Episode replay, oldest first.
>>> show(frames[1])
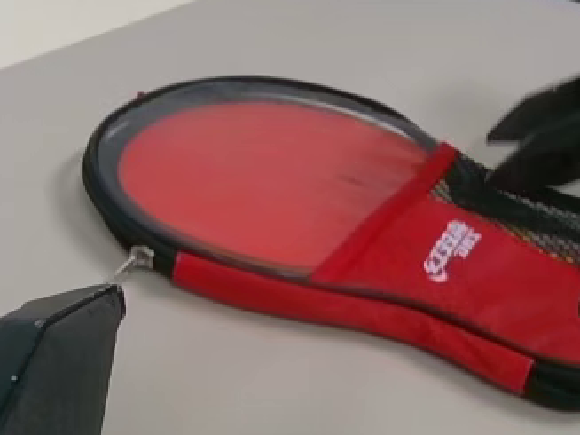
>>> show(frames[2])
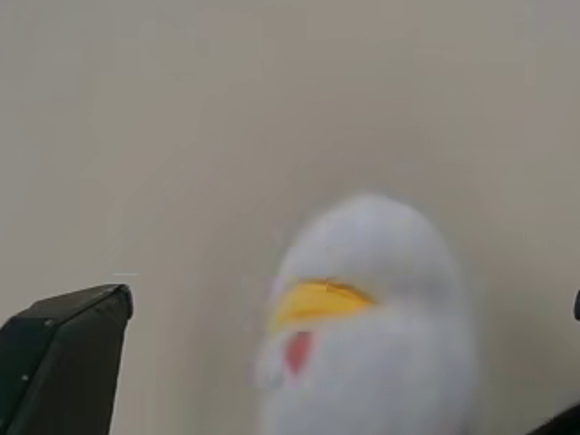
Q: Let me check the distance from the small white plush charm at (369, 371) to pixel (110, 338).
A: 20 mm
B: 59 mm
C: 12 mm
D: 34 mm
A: B
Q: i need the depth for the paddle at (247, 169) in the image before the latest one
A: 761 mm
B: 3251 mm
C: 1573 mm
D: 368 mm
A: D
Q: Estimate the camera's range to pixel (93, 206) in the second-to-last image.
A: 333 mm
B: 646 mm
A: A
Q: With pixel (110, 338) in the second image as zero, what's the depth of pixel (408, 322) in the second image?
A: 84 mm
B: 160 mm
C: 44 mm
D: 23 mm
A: C
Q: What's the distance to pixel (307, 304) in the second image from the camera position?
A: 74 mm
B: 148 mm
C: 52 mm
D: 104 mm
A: B
